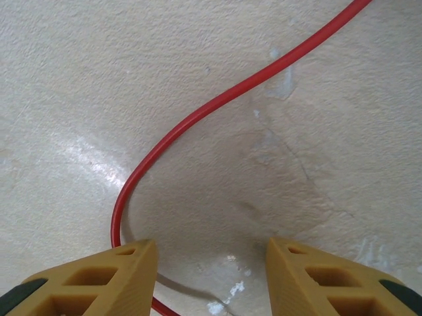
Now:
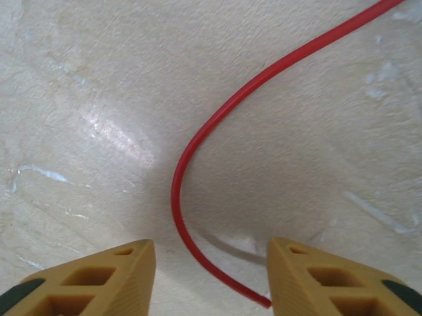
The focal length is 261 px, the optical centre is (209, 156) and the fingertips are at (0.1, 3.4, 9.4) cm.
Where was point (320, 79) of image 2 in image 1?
[213, 149]
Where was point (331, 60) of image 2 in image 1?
[220, 132]
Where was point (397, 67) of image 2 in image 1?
[277, 135]
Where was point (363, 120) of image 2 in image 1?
[256, 182]
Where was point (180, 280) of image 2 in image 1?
out of view
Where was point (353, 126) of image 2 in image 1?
[249, 187]
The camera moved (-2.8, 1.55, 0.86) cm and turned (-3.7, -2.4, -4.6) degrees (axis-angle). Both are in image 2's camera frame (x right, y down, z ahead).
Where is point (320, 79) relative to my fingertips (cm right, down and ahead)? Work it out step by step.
In image 1: (213, 149)
Lens distortion: small
With the camera's turn undone = (213, 149) rotated by (3.7, 2.4, 4.6) degrees = (225, 133)
Shift in x = 225 - 320 = -95 px
Pixels from centre = 225 - 209 = 16 px
Depth = (focal length * move right - pixels from centre * move ahead) / shift = (261 * (-2.8) - 16 * 0.86) / (-95) = (-730.8 - 13.76) / (-95) = -744.56 / (-95) = 7.8 cm
Right of the camera = (x - centre x) * depth / focal length = (320 - 209) * 7.8 / 261 = 3.3 cm
Down from the camera = (y - centre y) * depth / focal length = (79 - 156) * 7.8 / 261 = -2.3 cm
Offset = (right, down, depth) - fingertips = (3.3, -2.3, 7.8) - (0.1, 3.4, 9.4) = (3.2, -5.7, -1.6) cm
Between the fingers? no
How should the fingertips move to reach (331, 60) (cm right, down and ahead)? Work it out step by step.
In image 1: (220, 132)
Lens distortion: small
With the camera's turn undone = (220, 132) rotated by (3.7, 2.4, 4.6) degrees = (234, 116)
Shift in x = 234 - 331 = -97 px
Pixels from centre = 234 - 209 = 25 px
Depth = (focal length * move right - pixels from centre * move ahead) / shift = (261 * (-2.8) - 25 * 0.86) / (-97) = (-730.8 - 21.5) / (-97) = -752.3 / (-97) = 7.8 cm
Right of the camera = (x - centre x) * depth / focal length = (331 - 209) * 7.8 / 261 = 3.6 cm
Down from the camera = (y - centre y) * depth / focal length = (60 - 156) * 7.8 / 261 = -2.9 cm
Offset = (right, down, depth) - fingertips = (3.6, -2.9, 7.8) - (0.1, 3.4, 9.4) = (3.5, -6.3, -1.6) cm
Between the fingers? no
